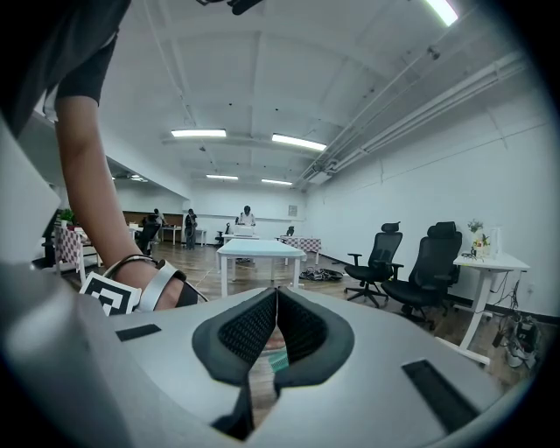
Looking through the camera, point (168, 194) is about 468 centimeters away.
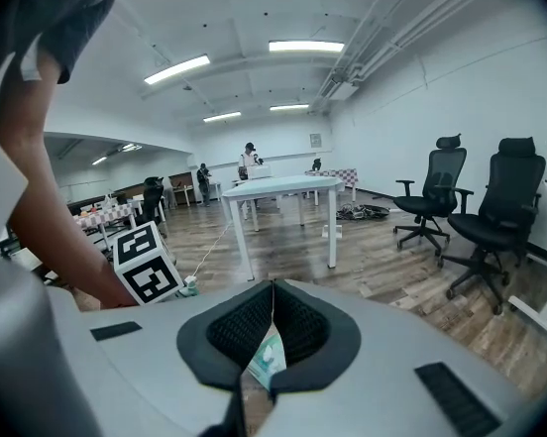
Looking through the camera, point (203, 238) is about 220 centimeters away.
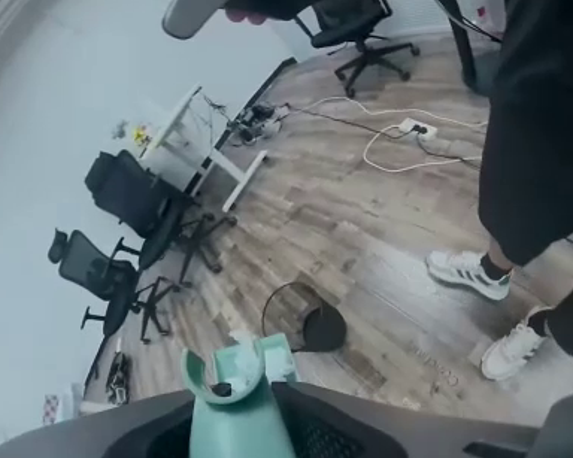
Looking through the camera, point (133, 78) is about 190 centimeters away.
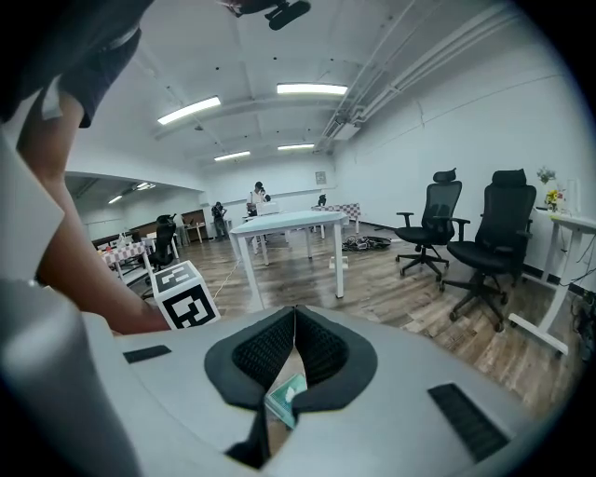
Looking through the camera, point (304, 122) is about 349 centimeters away.
